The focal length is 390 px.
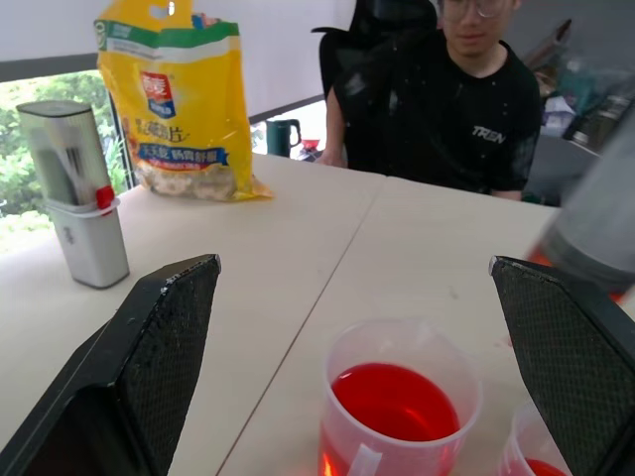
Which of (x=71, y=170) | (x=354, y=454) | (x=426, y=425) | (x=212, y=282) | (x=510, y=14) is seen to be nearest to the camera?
(x=212, y=282)

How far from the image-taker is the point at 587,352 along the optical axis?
0.219 feet

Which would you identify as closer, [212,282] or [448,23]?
[212,282]

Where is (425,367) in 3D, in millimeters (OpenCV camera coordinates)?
(72, 85, 264)

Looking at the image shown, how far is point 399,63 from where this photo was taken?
3.043 ft

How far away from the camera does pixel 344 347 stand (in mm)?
253

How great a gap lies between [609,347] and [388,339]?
0.690 ft

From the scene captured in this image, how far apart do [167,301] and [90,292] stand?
404mm

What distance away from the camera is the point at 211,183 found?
1.882 ft

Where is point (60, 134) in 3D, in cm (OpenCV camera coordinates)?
(-23.1, -9.6, 34.2)

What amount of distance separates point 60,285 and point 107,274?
0.06 meters

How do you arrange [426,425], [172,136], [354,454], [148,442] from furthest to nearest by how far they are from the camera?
[172,136], [426,425], [354,454], [148,442]

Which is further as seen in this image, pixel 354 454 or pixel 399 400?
pixel 399 400

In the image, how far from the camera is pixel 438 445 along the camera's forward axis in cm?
19.1

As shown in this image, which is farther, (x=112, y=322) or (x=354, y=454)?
(x=354, y=454)

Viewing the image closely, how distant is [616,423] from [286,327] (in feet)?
1.12

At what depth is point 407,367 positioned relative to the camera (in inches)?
10.66

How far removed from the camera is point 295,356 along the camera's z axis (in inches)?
14.13

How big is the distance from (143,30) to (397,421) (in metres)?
0.53

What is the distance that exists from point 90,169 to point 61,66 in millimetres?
413

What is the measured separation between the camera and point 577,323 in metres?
0.07

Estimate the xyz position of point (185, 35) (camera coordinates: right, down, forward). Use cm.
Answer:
(-16.4, -25.4, 47.2)

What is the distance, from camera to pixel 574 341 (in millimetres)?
70
